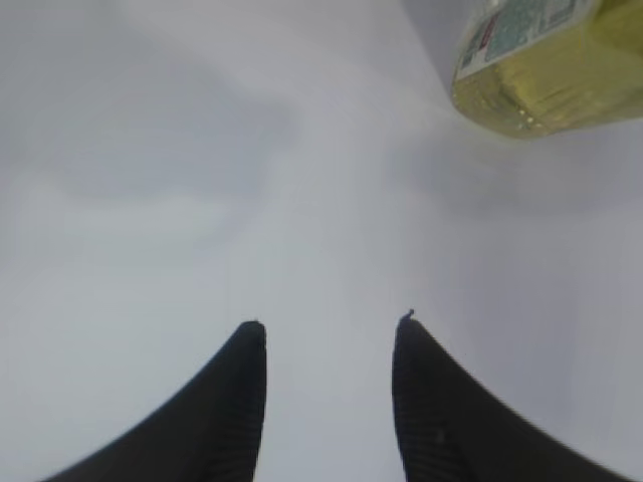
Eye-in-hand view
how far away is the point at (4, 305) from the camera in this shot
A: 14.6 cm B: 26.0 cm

B

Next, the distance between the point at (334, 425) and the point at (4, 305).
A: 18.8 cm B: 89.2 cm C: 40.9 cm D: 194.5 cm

A

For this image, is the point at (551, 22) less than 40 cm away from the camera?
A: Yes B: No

A

